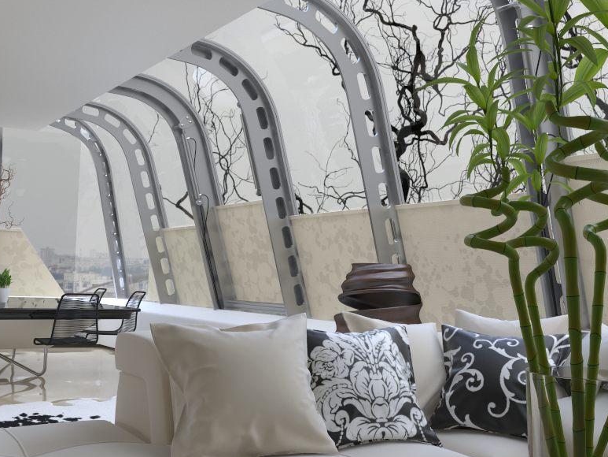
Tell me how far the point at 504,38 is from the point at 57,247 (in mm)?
8296

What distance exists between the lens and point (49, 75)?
6560mm

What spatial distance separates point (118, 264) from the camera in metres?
11.1

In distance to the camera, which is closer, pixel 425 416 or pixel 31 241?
pixel 425 416

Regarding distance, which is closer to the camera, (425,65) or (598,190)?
(598,190)

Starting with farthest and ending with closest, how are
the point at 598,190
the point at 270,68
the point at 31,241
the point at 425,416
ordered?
the point at 31,241
the point at 270,68
the point at 425,416
the point at 598,190

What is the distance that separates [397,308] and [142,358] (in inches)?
83.3

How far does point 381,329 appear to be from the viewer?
297 cm

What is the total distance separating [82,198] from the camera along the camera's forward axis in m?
10.7

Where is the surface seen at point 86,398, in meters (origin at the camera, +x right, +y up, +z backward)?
(-1.92, -1.49, -6.18)

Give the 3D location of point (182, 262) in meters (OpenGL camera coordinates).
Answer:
(-1.59, -0.45, -9.19)

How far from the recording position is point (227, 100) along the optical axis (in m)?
7.39

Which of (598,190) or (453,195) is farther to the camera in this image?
(453,195)

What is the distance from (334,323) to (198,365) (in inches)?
155

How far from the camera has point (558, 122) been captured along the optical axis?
1125 mm

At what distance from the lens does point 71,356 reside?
365 inches

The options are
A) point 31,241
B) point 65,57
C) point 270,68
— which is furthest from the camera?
point 31,241

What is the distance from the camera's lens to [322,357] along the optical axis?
2683 millimetres

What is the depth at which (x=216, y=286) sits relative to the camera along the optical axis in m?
8.20

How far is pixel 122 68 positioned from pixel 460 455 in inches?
192

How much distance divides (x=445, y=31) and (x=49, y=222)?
756cm

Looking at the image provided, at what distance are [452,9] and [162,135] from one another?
16.4ft

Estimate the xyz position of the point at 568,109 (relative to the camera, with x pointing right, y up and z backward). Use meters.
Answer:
(1.65, 0.74, -4.32)
